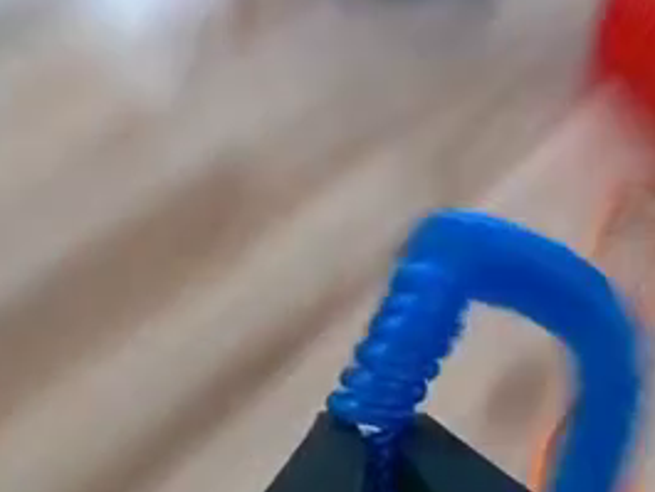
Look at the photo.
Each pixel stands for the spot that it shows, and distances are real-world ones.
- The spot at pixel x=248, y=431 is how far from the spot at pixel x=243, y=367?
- 24 mm
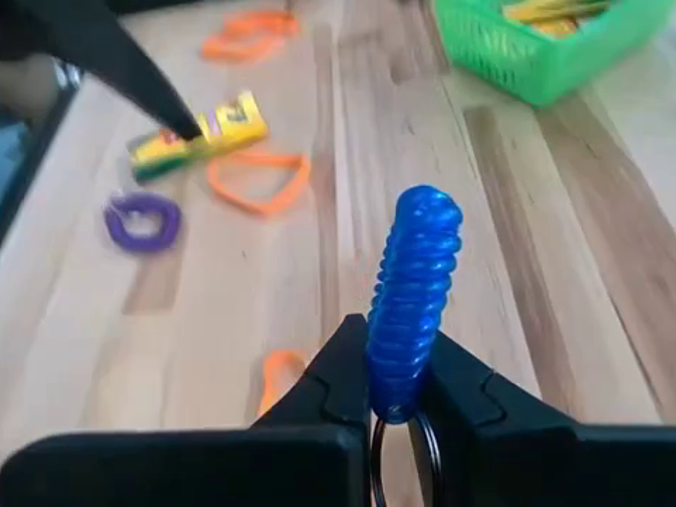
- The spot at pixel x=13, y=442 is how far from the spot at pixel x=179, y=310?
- 99 mm
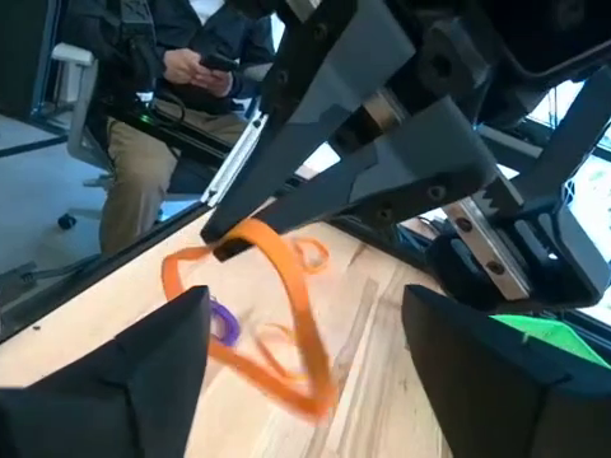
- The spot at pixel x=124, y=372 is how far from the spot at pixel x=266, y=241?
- 51 mm
